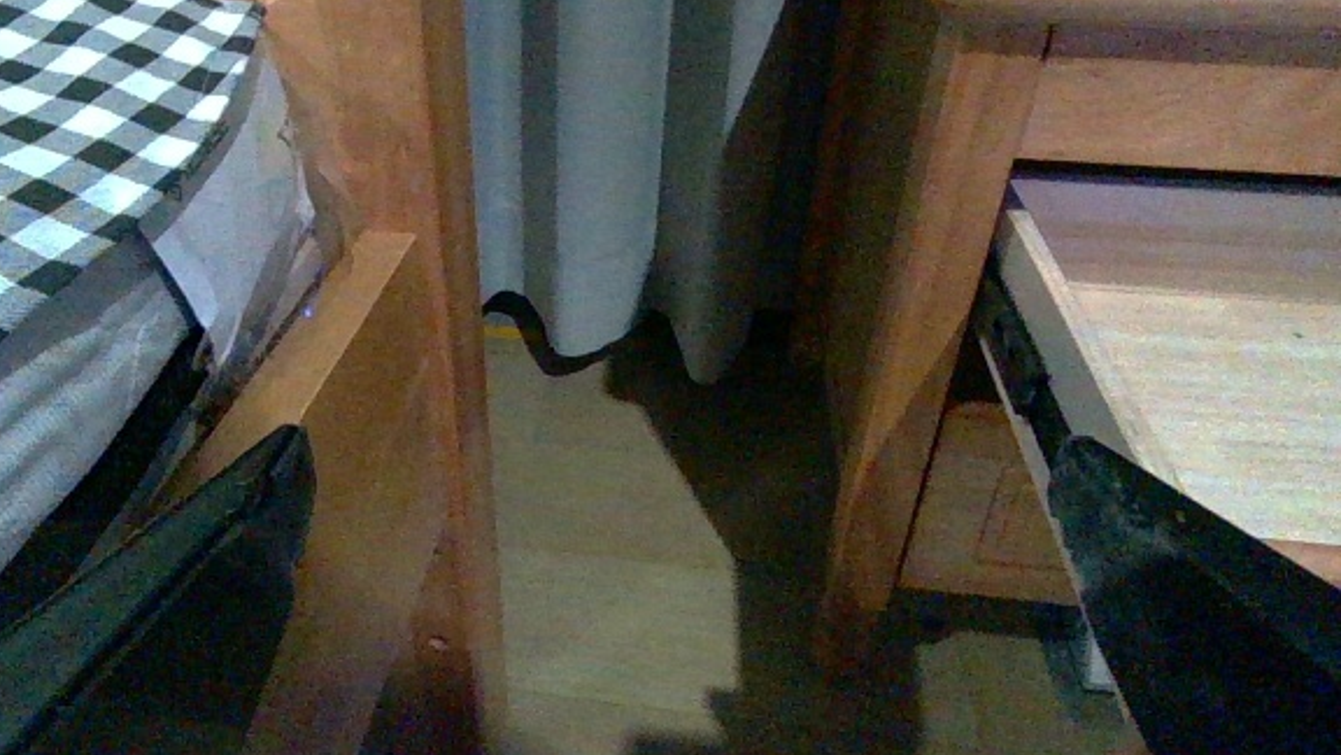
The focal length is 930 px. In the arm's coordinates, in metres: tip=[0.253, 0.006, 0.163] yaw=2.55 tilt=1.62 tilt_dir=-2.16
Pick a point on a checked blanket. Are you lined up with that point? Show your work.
Checked blanket: at (40, 94)
Where the gripper would land if lowered vertically: below the image
Error right in the image ≈ -0.155 m
Error up in the image ≈ 0.159 m
Image right, in the arm's axes = (cos(yaw), sin(yaw)) = (cos(2.55), sin(2.55)) = (-0.830, 0.558)
Image up, in the arm's axes = (-sin(yaw), cos(yaw)) = (-0.558, -0.830)
Move = error right × image right + error up × image up = -0.155 × (-0.830, 0.558) + 0.159 × (-0.558, -0.830) = (0.040, -0.218) m
Target = tip + move = (0.253, 0.006) + (0.040, -0.218) = (0.293, -0.212) m
Distance to move = √(0.040² + (-0.218)²) = 0.222 m
Lined up (within 0.02 m)? 0.222 ≥ 0.02, so no
